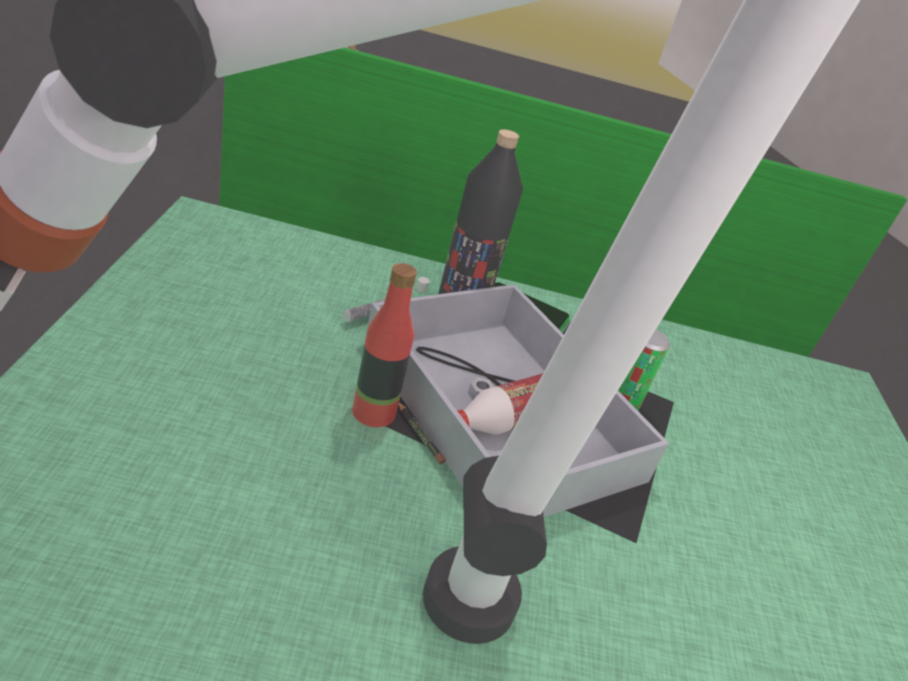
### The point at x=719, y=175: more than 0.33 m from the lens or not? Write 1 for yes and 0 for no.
1

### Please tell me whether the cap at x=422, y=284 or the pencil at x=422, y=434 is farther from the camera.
the cap

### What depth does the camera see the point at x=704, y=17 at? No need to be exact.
5.46 m

